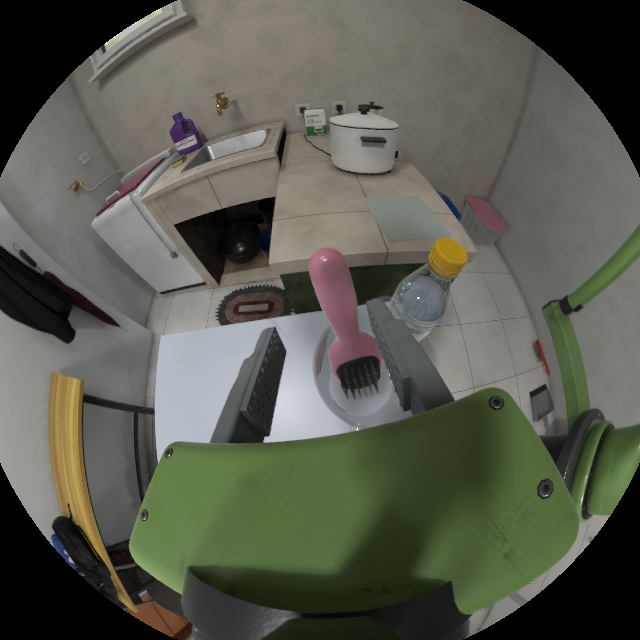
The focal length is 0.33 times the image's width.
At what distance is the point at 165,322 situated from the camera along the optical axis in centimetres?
127.2

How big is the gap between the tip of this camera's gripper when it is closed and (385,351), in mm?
62

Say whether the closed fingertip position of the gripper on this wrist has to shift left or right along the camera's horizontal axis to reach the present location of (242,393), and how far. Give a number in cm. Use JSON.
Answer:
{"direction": "left", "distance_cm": 3.7}

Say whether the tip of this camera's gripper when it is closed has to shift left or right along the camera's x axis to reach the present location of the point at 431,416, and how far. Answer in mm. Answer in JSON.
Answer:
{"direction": "right", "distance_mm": 23}

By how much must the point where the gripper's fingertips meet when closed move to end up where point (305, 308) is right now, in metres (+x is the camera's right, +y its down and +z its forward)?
(-0.051, -0.040, 0.561)

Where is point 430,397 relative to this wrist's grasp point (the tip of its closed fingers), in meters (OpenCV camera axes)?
(0.032, 0.022, -0.090)

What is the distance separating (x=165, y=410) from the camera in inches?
12.06

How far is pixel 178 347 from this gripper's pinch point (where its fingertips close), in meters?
0.365

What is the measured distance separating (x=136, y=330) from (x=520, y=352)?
8.628 feet

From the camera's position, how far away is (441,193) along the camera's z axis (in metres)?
1.280

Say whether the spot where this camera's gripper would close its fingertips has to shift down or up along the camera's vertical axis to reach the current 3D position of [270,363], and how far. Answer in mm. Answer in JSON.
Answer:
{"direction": "down", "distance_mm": 22}

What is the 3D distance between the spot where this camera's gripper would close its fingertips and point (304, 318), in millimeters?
222

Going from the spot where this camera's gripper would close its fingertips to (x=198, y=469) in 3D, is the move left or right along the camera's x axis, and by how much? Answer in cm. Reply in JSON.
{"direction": "left", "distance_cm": 3.6}

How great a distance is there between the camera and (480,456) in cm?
2.6

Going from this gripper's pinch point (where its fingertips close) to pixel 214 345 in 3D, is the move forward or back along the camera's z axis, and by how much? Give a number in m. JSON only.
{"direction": "forward", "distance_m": 0.211}

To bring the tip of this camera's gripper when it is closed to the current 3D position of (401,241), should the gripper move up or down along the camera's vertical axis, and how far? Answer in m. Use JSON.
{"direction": "up", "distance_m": 0.195}

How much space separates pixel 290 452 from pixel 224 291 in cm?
145.8

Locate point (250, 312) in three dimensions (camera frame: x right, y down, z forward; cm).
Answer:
(-42.3, -4.6, 123.7)

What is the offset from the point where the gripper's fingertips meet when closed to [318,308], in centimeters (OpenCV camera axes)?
(-0.8, -4.1, 56.8)

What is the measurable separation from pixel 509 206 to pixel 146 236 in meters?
2.595
